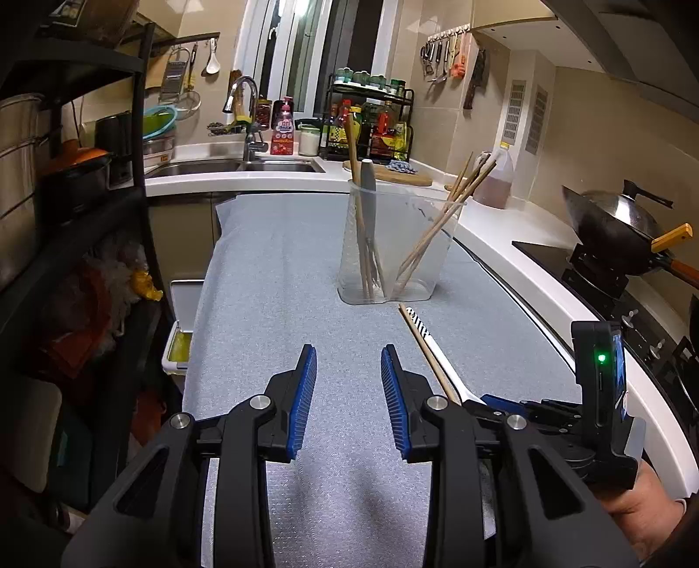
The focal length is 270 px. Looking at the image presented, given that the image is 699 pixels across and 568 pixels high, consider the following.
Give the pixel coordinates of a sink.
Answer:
(236, 166)

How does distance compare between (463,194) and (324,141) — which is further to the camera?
(324,141)

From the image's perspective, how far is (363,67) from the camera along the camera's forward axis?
106.3 centimetres

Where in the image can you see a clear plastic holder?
[395, 245]

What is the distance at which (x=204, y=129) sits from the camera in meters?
0.97

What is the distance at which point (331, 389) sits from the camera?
241 millimetres

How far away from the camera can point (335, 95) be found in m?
1.01

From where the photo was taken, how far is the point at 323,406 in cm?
22.3

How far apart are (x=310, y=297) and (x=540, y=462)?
1.076 ft

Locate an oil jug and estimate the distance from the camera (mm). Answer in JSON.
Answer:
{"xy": [495, 181], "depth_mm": 798}

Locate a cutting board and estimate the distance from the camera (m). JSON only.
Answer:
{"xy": [392, 175], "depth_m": 0.877}

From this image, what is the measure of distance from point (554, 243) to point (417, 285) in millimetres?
612

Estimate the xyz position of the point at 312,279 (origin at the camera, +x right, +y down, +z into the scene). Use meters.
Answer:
(-0.055, -0.006, 0.391)

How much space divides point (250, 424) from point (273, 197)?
2.298 feet

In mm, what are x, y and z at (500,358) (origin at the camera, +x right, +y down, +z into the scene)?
(197, 97, 302)

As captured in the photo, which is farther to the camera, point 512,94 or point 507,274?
point 512,94

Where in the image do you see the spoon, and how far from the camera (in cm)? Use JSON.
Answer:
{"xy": [441, 357], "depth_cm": 29.1}

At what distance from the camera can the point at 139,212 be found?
583mm

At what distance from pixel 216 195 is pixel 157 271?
0.33 metres

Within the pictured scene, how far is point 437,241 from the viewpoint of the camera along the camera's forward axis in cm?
34.6

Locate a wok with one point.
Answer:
(611, 232)

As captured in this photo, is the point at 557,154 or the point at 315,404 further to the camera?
the point at 557,154

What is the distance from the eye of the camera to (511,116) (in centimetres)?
77.5
